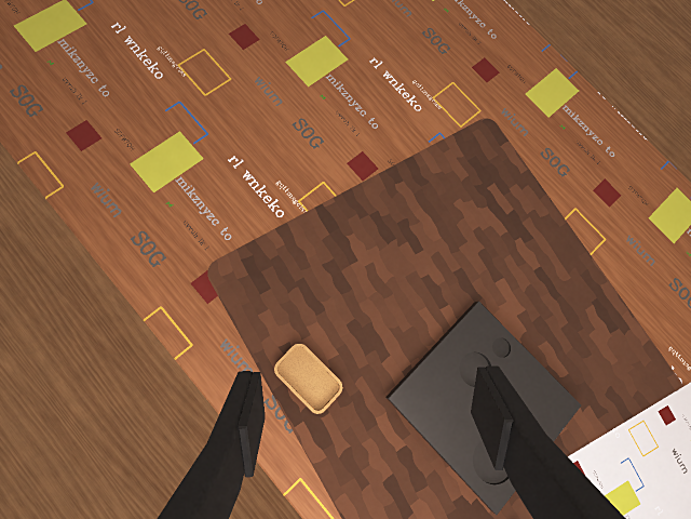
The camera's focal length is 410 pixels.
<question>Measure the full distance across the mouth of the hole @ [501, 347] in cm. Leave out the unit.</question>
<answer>2.2</answer>
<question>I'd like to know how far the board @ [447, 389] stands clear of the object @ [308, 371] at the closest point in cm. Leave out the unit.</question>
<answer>5.1</answer>
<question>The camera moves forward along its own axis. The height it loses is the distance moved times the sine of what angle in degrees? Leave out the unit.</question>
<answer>75</answer>
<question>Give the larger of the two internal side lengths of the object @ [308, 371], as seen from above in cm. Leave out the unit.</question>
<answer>6.7</answer>
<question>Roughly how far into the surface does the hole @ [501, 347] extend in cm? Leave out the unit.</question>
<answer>0.3</answer>
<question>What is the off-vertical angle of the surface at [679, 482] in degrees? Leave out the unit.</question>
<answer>90</answer>
